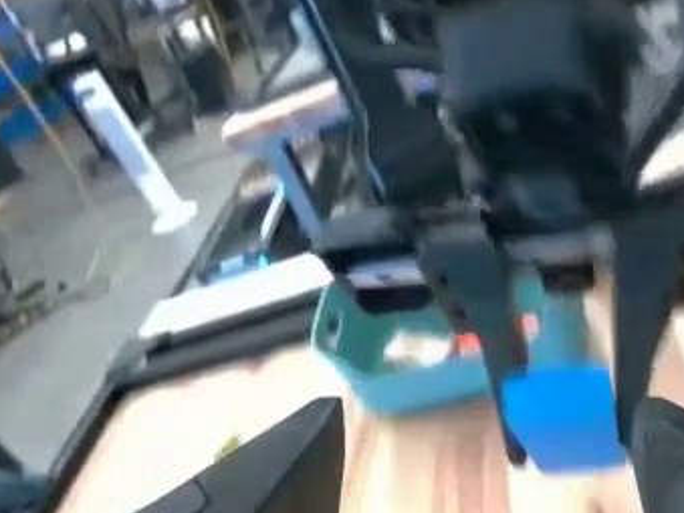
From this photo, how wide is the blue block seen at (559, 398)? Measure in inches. About 1.2 in, judging by the image.
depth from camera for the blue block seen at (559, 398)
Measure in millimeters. Somewhere near 186 mm.
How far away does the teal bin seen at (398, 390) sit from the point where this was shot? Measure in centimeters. 48.0 cm, roughly.
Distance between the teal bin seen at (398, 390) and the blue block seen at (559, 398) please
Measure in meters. My estimate is 0.302 m.
